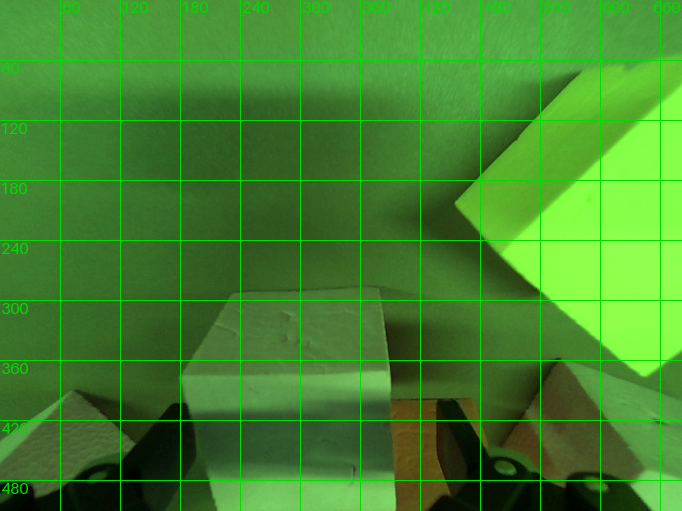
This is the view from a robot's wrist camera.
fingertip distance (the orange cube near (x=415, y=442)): 4 centimeters
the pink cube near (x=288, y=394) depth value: 12 centimeters
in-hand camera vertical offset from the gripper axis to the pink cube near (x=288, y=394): 2 centimeters up
